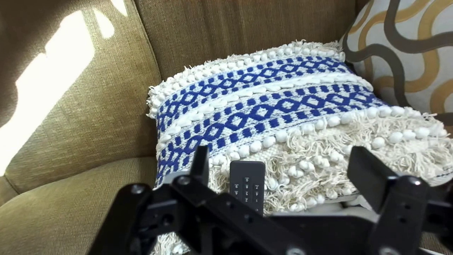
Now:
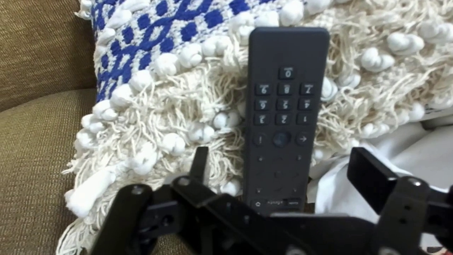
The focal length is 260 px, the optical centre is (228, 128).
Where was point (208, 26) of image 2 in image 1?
[218, 147]
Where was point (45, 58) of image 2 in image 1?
[121, 137]
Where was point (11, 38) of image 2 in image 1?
[104, 124]
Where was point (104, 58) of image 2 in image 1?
[163, 151]
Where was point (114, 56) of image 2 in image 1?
[169, 151]
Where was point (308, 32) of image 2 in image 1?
[254, 163]
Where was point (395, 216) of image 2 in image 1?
on the gripper
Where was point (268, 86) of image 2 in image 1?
[238, 184]
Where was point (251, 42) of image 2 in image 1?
[230, 166]
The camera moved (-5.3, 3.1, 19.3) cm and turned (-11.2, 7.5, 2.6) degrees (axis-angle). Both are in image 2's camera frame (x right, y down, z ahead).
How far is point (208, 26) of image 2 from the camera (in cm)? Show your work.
Same point in image 1: (218, 147)
Lens distortion: small
With the camera's turn undone = (218, 147) rotated by (11.2, -7.5, -2.6) degrees = (183, 97)
Disparity in y = 97 − 26 = 71 px
Pixels from centre = 97 − 128 = -31 px
Depth = (focal length × move down − pixels from centre × move ahead) / disparity = (260 × 3.1 − (-31) × 19.3) / 71 = (806 − (-598.3)) / 71 = 1404.3 / 71 = 19.8 cm
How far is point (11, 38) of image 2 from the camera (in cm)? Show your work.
Same point in image 1: (104, 124)
Lens distortion: small
With the camera's turn undone = (104, 124) rotated by (11.2, -7.5, -2.6) degrees = (55, 77)
Disparity in x = 55 − 11 = 44 px
Pixels from centre = 55 − 228 = -173 px
Depth = (focal length × move right − pixels from centre × move ahead) / disparity = (260 × (-5.3) − (-173) × 19.3) / 44 = (-1378 − (-3338.9)) / 44 = 1960.9 / 44 = 44.6 cm
